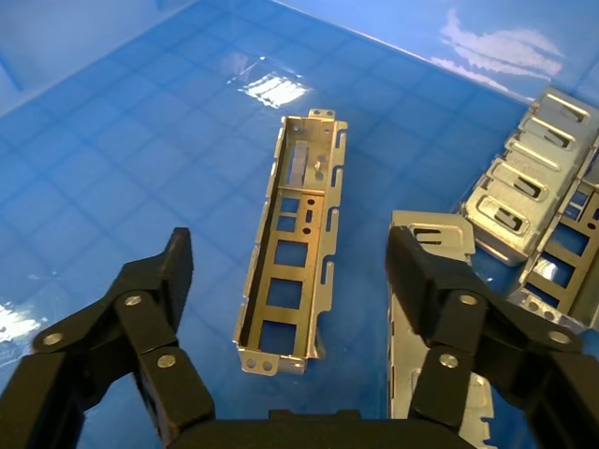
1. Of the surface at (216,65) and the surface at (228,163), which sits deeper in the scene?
the surface at (216,65)
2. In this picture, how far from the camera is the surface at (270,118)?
approximately 250 millimeters
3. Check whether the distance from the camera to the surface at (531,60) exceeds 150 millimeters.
yes
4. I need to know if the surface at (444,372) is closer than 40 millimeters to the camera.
no
